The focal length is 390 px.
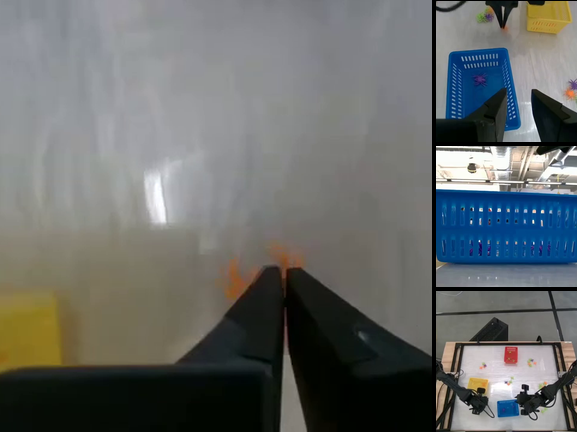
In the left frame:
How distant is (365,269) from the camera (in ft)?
0.355

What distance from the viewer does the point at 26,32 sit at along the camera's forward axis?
0.122 metres

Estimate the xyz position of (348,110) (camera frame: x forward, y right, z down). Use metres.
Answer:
(0.111, 0.039, -0.031)

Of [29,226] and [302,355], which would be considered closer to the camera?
[302,355]

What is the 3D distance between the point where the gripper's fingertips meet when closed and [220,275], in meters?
0.018

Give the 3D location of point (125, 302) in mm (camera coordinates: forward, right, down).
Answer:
(115, -26, 25)

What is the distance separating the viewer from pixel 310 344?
75mm

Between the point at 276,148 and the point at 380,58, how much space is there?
4.0cm

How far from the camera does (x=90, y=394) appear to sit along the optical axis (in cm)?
3.7

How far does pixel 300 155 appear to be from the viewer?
0.112 meters

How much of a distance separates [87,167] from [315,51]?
75 millimetres

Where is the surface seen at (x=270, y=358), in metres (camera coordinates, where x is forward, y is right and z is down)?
(0.060, 0.009, 0.022)

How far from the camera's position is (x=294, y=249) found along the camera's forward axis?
0.111 meters

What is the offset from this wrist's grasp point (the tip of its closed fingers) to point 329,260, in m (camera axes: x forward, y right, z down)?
(0.001, 0.014, -0.007)

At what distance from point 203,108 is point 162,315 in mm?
61

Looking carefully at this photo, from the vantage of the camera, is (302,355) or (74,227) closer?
(302,355)

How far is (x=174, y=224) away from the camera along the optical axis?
11.4 cm

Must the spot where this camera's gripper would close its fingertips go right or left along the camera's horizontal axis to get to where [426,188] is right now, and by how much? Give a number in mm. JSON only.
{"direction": "right", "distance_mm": 42}

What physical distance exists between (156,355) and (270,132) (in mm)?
73

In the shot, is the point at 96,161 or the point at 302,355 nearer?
the point at 302,355

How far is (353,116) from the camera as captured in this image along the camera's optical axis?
110mm

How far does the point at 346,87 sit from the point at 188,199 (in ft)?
0.186

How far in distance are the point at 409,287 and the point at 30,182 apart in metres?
0.115

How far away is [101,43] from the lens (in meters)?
0.119
